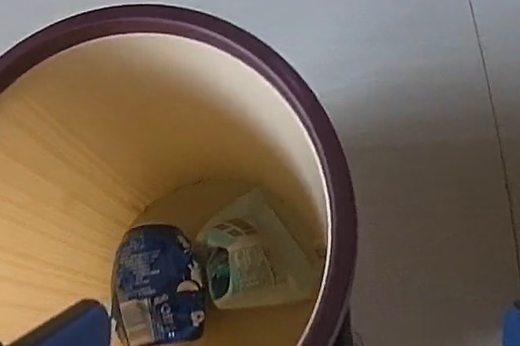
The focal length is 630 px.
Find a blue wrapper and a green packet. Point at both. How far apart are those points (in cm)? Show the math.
Blue wrapper: pixel (159, 292), depth ≈ 49.4 cm
Green packet: pixel (254, 258), depth ≈ 49.3 cm
Difference in the image plane ≈ 8.3 cm
Depth difference = 49.4 - 49.3 = 0.1 cm
Distance = √(difference in the image plane² + depth difference²) = √(8.3² + 0.1²) = 8.3 cm
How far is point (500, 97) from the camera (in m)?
0.842
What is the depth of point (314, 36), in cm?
88.3
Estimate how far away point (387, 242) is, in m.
0.792
